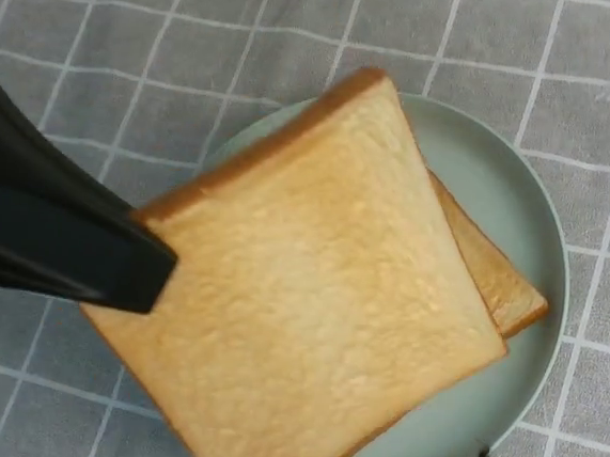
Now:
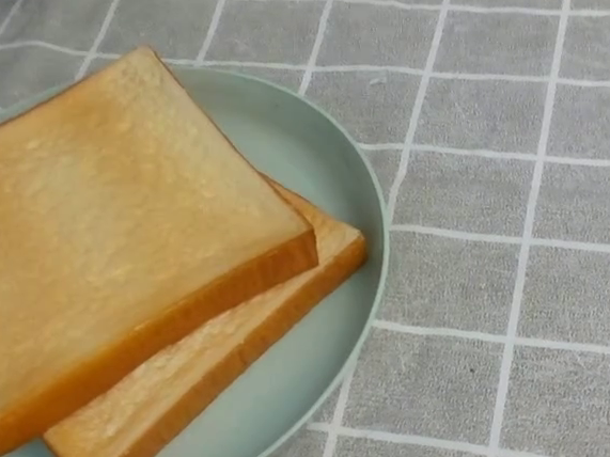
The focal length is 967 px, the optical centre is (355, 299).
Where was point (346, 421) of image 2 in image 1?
[563, 427]
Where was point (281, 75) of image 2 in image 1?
[512, 80]
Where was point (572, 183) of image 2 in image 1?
out of view
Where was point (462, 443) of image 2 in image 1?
out of view
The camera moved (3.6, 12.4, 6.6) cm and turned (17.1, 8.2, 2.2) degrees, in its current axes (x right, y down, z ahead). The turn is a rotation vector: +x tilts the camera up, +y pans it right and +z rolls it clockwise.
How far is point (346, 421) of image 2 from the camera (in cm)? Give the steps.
Same point in image 1: (563, 427)
Lens distortion: small
Corrected for the turn = (563, 427) rotated by (-17.1, -8.2, -2.2) degrees = (443, 730)
Shift in y = 730 - 421 = 309 px
Pixels from centre = 730 - 299 = 431 px
Depth = (focal length · move down - pixels from centre · move ahead) / shift = (967 · 12.4 - 431 · 6.6) / 309 = (11990.8 - 2844.6) / 309 = 9146.2 / 309 = 29.6 cm
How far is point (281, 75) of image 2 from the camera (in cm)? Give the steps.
Same point in image 1: (512, 80)
Lens distortion: small
Corrected for the turn = (512, 80) rotated by (-17.1, -8.2, -2.2) degrees = (367, 371)
Shift in y = 371 - 75 = 296 px
Pixels from centre = 371 - 299 = 72 px
Depth = (focal length · move down - pixels from centre · move ahead) / shift = (967 · 12.4 - 72 · 6.6) / 296 = (11990.8 - 475.2) / 296 = 11515.6 / 296 = 38.9 cm
